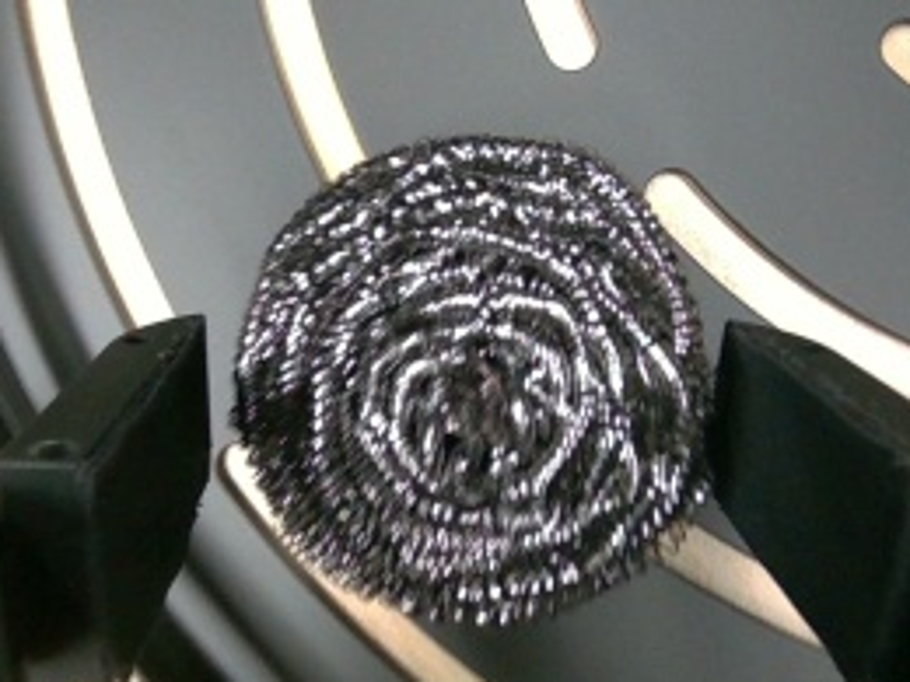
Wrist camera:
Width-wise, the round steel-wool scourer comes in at 1.9 in.
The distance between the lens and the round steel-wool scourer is 2.8 in.
